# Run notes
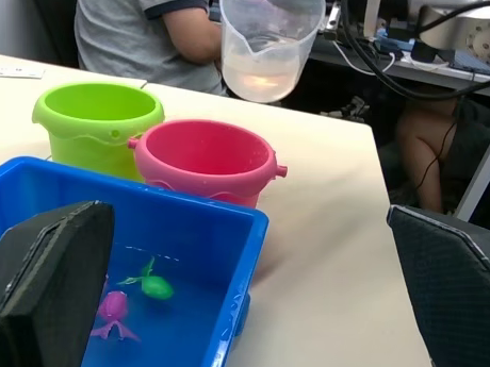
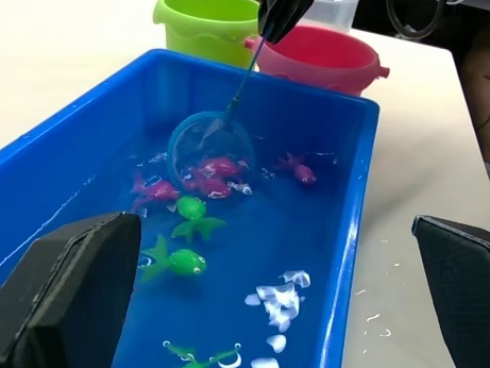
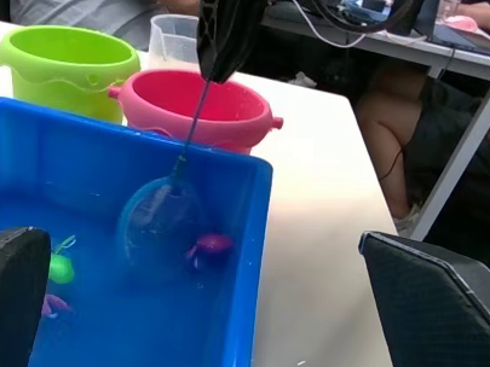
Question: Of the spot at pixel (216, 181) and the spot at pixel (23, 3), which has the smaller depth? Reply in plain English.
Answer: Of the spot at pixel (216, 181) and the spot at pixel (23, 3), the lower depth value goes to the spot at pixel (216, 181).

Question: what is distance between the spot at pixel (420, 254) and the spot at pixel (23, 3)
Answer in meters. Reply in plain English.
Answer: The 3D distance between the spot at pixel (420, 254) and the spot at pixel (23, 3) comes to 0.966 metres.

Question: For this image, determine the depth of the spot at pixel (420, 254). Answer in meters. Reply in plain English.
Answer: From the viewpoint of this photo, the spot at pixel (420, 254) is 0.081 metres away.

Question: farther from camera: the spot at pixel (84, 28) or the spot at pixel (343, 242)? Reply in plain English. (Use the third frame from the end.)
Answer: Comparing the spot at pixel (84, 28) with the spot at pixel (343, 242), the object at greater depth is the spot at pixel (84, 28).

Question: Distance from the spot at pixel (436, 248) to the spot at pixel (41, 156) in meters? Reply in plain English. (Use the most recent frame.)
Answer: From the spot at pixel (41, 156) to the spot at pixel (436, 248) it is 0.269 metres.

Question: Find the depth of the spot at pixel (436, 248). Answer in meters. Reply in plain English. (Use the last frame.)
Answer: The depth of the spot at pixel (436, 248) is 0.083 metres.

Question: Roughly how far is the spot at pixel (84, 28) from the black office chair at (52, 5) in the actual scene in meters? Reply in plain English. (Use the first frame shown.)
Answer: The distance from the spot at pixel (84, 28) to the black office chair at (52, 5) is 0.083 metres.

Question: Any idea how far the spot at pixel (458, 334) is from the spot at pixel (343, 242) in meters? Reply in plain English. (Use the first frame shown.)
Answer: Measured point to point, the spot at pixel (458, 334) and the spot at pixel (343, 242) are 0.327 metres apart.

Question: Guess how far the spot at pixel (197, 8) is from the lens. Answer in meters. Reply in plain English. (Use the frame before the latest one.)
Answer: Along the camera's viewing axis, the spot at pixel (197, 8) is 0.437 metres out.

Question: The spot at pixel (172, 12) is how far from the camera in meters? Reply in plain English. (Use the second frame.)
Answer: The spot at pixel (172, 12) has a depth from the camera of 0.360 metres.

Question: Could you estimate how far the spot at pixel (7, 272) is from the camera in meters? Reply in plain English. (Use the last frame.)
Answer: The estimated depth of the spot at pixel (7, 272) from the camera is 0.068 metres.

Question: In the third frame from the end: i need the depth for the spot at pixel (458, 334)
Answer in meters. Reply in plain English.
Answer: By my estimate, the spot at pixel (458, 334) is 0.070 metres from the camera.

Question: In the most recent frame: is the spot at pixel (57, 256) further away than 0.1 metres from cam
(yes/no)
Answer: Yes

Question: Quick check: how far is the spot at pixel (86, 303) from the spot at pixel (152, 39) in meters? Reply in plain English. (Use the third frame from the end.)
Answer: The distance from the spot at pixel (86, 303) to the spot at pixel (152, 39) is 0.900 metres.

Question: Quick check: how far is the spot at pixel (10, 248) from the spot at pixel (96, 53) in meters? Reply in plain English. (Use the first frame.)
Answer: Measured in 3D, the distance from the spot at pixel (10, 248) to the spot at pixel (96, 53) is 0.933 metres.

